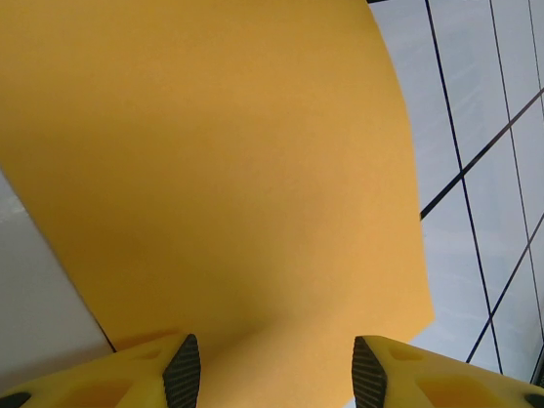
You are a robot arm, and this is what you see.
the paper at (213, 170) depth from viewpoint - 0.106 meters
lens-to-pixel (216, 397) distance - 0.104 meters
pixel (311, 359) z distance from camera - 0.130 meters
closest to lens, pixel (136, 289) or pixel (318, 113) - Pixel (136, 289)
